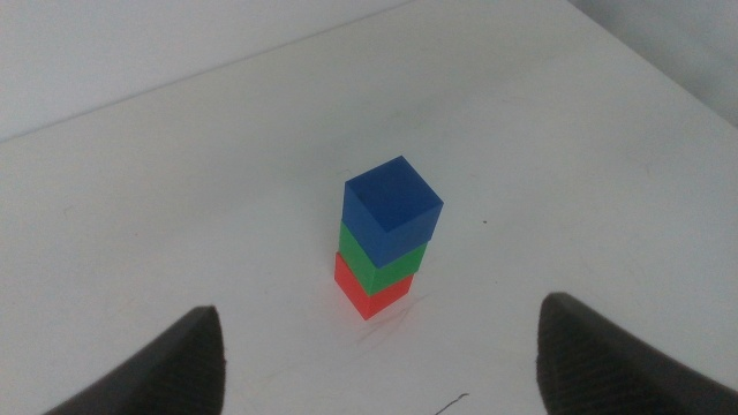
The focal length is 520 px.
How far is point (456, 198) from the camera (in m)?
0.57
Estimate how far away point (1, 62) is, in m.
0.48
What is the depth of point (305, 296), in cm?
48.9
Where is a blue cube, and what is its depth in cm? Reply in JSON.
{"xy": [393, 205], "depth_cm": 35.2}
